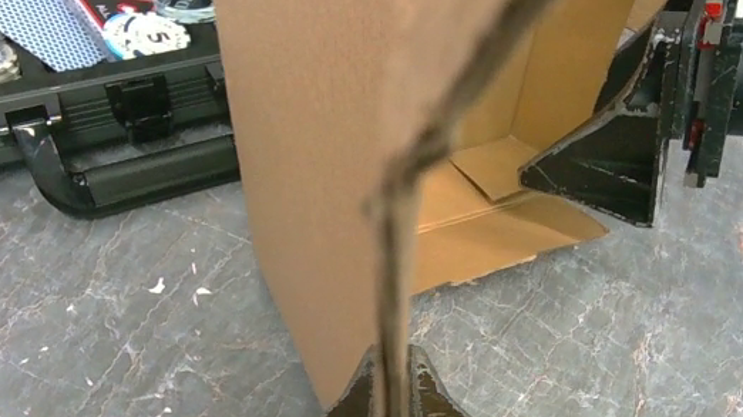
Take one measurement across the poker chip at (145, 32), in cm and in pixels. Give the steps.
Physical size ≈ 4.7 cm
Edges: (105, 39), (182, 26)
Apparent size = sqrt((182 - 105)^2 + (39 - 26)^2) = 78 px
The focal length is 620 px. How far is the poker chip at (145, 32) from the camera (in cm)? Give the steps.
Distance = focal length * physical size / apparent size = 620 * 4.7 / 78 = 37.4 cm
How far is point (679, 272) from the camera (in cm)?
40.4
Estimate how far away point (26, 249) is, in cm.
34.9
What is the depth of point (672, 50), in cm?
25.0
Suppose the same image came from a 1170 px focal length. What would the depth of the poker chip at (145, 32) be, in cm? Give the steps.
Distance = focal length * physical size / apparent size = 1170 * 4.7 / 78 = 70.5 cm
